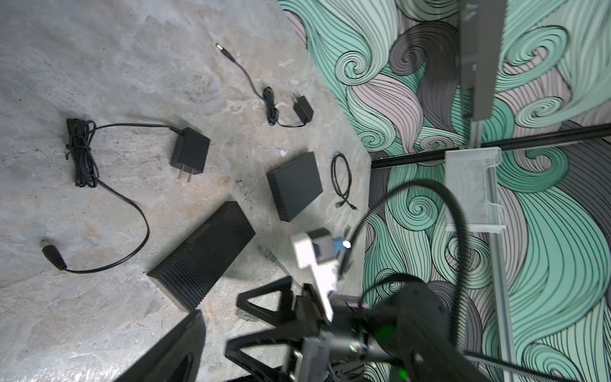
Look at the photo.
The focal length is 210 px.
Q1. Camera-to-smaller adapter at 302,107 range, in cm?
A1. 51.1 cm.

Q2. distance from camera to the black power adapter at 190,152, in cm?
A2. 28.4 cm.

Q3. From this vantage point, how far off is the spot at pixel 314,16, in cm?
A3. 53.8 cm.

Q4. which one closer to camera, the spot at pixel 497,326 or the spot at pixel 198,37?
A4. The spot at pixel 198,37.

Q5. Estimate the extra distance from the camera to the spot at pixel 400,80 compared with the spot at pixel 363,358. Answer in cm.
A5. 41.5 cm.

